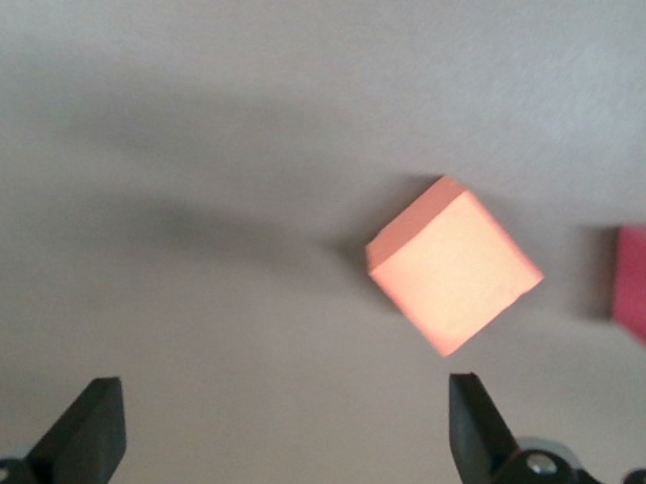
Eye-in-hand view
Input: If a left-to-right scan line sweeps across the photo, does it pass the gripper before or after the orange cube at (452, 266)?
Output: before
Input: If the photo were mistakenly rotated 180 degrees and then flipped left-to-right, which side of centre would the orange cube at (452, 266) be on, left or right?
Output: right
